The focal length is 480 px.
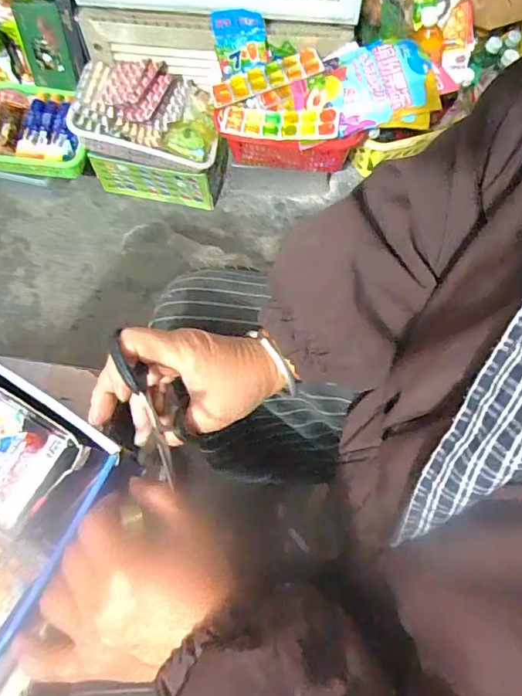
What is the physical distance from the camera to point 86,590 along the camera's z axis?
28.4 centimetres

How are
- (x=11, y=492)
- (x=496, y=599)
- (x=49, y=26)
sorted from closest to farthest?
(x=496, y=599)
(x=11, y=492)
(x=49, y=26)

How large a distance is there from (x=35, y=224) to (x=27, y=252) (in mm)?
66

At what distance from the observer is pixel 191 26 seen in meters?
0.838

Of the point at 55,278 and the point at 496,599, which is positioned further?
the point at 55,278

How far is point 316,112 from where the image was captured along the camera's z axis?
80.0 cm

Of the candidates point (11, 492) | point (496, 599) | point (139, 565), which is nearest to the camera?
point (496, 599)

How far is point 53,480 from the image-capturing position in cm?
33.0

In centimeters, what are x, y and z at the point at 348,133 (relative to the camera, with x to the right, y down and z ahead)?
(15.2, -37.3, 79.2)

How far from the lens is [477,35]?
0.877 m

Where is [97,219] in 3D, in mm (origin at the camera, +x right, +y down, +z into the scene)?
(-336, -268, 985)

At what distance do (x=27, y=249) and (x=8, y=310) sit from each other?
0.136 m

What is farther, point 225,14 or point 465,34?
point 465,34

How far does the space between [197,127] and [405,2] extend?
422 millimetres

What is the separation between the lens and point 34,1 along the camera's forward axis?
0.845 meters

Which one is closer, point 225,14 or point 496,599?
point 496,599

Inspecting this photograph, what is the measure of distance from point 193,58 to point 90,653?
0.943m

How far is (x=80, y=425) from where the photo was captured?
1.139 feet

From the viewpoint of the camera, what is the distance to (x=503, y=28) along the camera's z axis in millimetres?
868

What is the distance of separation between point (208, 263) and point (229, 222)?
10.6 cm

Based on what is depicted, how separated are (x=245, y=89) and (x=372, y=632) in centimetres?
85.2

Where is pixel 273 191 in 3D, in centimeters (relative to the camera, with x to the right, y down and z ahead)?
(2.8, -34.2, 101.7)

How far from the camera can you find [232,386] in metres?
0.344
